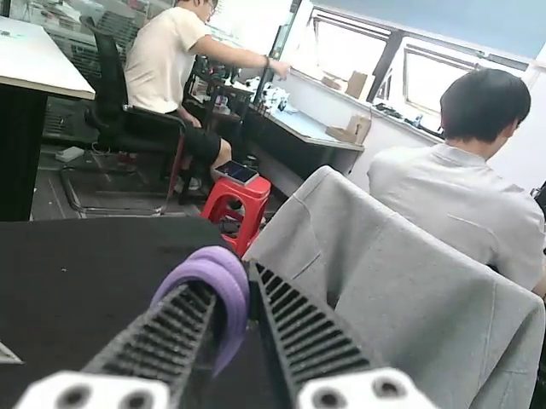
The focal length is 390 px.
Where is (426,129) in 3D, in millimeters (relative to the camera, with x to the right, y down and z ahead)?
(1049, -472, 2550)

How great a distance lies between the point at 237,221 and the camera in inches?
90.25

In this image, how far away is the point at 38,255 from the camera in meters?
0.627

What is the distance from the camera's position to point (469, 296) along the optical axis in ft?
2.019

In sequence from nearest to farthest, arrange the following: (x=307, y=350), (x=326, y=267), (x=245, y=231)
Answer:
(x=307, y=350), (x=326, y=267), (x=245, y=231)

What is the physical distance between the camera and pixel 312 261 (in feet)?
2.609

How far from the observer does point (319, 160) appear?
2.817 metres

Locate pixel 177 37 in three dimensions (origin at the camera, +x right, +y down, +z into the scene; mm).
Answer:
(-448, -809, 1922)

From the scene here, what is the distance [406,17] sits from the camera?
2.592 m

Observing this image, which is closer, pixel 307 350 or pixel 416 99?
pixel 307 350

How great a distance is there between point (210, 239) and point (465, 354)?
0.521 metres

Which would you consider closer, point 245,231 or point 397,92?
point 245,231

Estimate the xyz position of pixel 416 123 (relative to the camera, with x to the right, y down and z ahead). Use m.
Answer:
(1.007, -0.521, 2.600)

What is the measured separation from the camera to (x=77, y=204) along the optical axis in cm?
198.3

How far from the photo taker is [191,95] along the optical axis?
2502 mm

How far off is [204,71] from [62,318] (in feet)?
7.075

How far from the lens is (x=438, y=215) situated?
86.9cm

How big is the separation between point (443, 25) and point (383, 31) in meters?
0.468

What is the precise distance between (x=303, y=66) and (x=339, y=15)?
1.653ft

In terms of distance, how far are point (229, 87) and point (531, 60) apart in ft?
5.526

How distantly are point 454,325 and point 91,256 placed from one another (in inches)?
24.24

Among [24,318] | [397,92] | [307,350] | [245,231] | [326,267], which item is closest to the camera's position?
[307,350]

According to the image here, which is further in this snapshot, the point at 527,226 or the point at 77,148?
the point at 77,148
